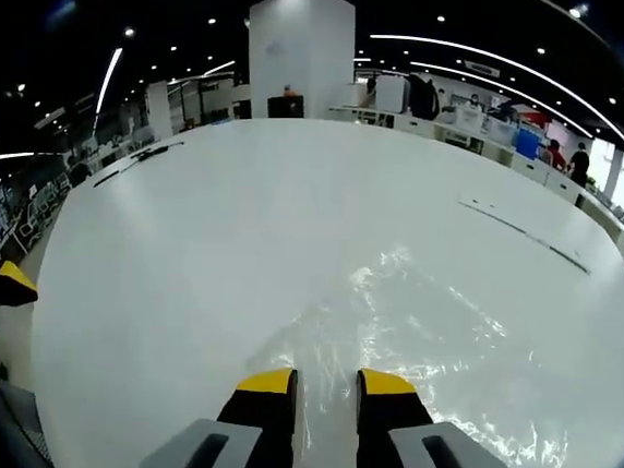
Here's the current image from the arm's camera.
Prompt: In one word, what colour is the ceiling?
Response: Black

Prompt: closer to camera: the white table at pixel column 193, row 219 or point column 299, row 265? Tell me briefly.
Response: Point column 299, row 265, by the look of it.

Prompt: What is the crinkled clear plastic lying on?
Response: The clear plastic is lying on the white table.

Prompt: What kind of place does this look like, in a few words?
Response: A large open-plan office

